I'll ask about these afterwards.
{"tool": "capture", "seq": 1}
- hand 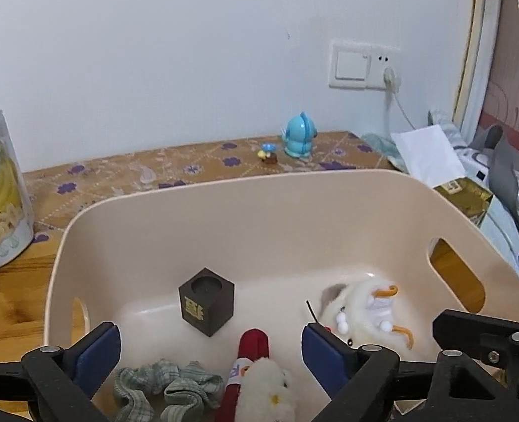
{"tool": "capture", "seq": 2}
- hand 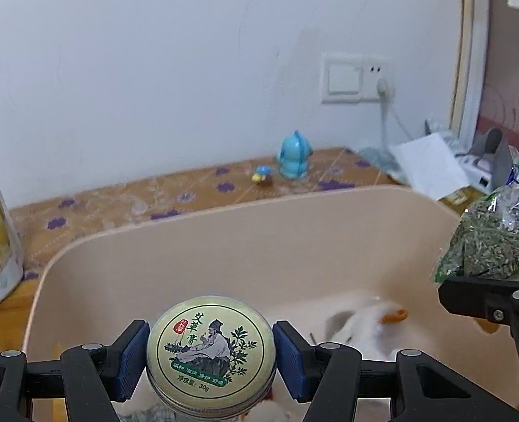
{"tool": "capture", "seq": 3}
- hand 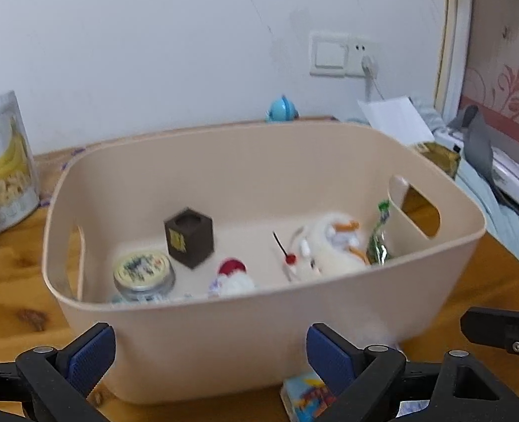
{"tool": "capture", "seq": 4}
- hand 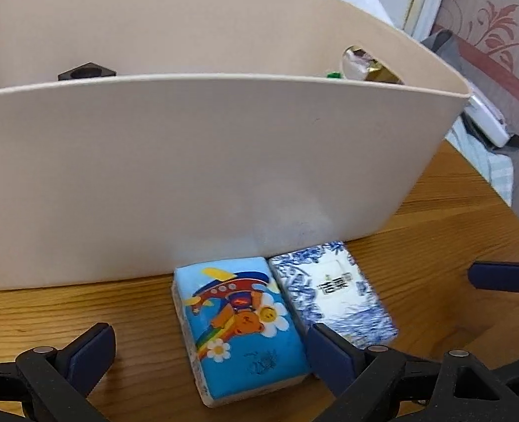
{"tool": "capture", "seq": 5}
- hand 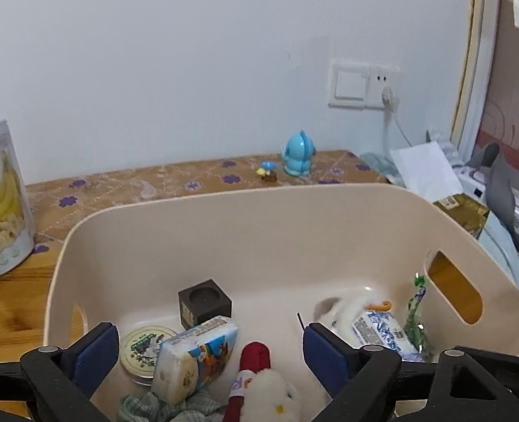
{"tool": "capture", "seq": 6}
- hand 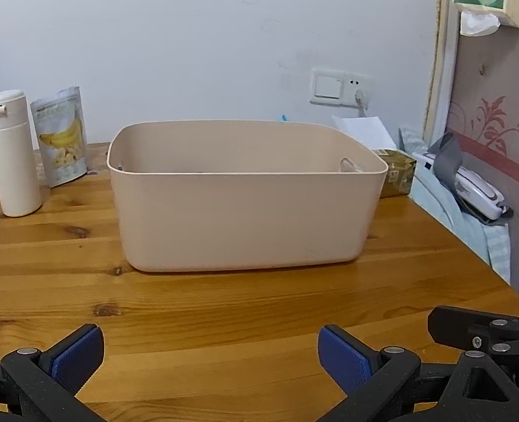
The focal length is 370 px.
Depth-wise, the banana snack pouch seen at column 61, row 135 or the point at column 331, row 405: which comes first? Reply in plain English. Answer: That would be the point at column 331, row 405.
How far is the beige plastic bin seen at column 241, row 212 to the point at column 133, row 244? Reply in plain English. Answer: Approximately 4.4in.
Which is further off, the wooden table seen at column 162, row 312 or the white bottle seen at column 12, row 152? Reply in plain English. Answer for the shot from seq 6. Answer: The white bottle, I'd say.
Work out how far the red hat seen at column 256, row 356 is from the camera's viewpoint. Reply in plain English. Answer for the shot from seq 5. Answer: It's roughly 10.5in from the lens.
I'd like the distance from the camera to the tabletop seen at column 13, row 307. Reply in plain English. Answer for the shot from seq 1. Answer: Estimated at 11.8in.
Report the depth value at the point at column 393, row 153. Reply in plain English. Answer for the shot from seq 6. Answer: Approximately 24.8in.
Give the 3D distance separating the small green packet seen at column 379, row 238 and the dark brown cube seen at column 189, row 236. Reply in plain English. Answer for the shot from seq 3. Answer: Straight line: 6.8in.
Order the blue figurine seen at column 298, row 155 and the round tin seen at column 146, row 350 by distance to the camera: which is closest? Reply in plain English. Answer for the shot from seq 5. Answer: The round tin, by the look of it.
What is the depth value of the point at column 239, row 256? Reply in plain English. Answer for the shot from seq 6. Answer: 14.6in, roughly.
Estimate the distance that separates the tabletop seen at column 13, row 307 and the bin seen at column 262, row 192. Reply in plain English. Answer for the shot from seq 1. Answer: Straight line: 10.5in.
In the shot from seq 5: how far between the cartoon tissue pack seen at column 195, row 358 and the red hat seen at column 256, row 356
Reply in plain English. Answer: About 2.3in apart.
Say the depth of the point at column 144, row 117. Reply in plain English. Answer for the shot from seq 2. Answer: 21.0in from the camera.
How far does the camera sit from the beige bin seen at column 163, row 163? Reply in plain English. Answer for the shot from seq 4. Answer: It's about 4.7in away.
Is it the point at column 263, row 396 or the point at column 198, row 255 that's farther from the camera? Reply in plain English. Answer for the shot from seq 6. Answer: Looks like the point at column 198, row 255.
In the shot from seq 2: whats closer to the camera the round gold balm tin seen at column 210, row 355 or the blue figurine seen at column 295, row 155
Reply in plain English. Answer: Should be the round gold balm tin.
